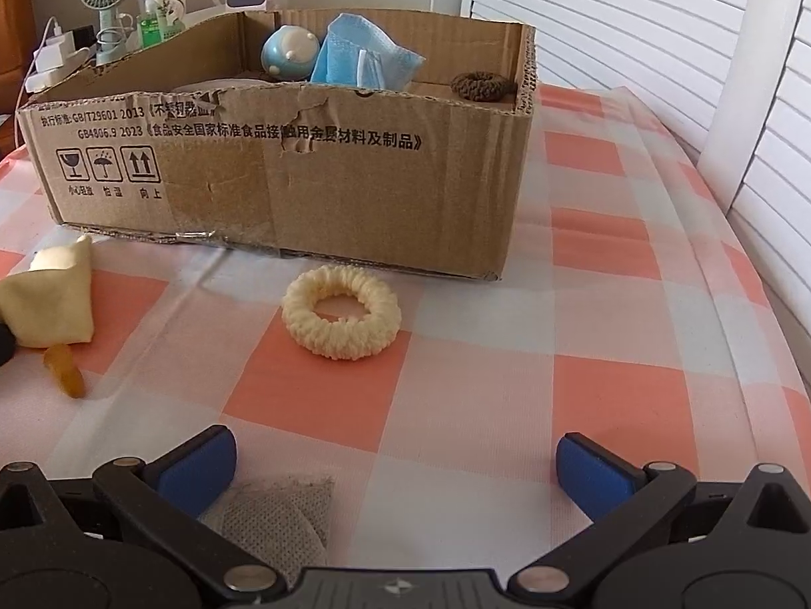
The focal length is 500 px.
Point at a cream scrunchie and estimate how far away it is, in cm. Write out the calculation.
Position in the image: (353, 335)
Edges: (282, 313), (400, 313)
Size in the image = 400 - 282 = 118 px
Physical size ≈ 4.4 cm
Depth = focal length * physical size / size in the image = 500 * 4.4 / 118 = 18.6 cm
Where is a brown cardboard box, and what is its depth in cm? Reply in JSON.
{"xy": [412, 179], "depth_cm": 17.5}
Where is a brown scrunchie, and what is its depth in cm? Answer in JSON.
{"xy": [472, 86], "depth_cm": 32.8}
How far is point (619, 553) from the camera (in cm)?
6.6
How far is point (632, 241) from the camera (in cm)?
23.9
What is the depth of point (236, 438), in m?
0.151
